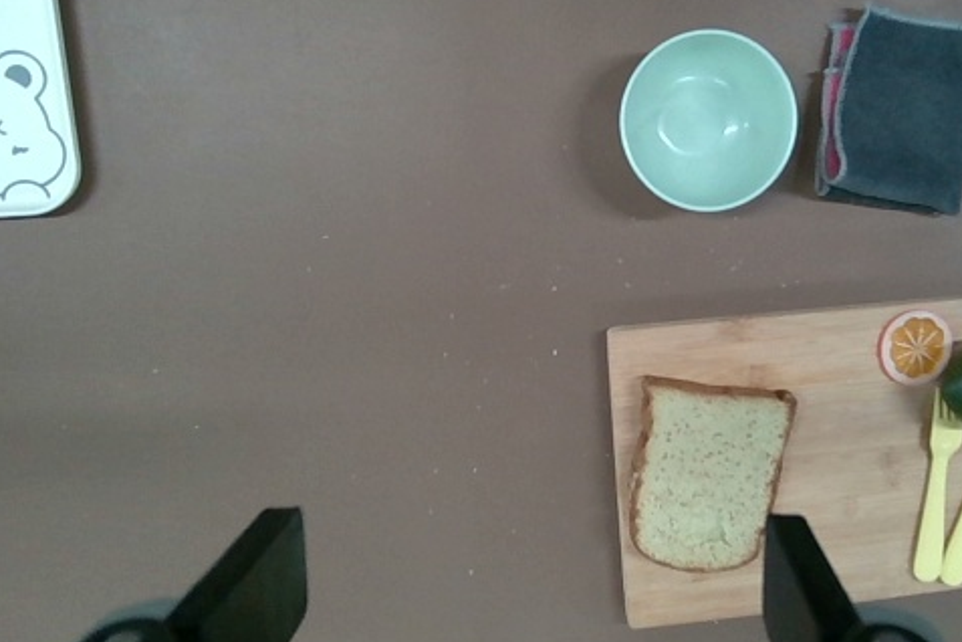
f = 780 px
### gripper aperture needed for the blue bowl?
That'd be about 12 centimeters.

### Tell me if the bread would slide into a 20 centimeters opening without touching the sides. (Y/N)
Y

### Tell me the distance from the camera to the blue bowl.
Roughly 56 centimeters from the viewpoint.

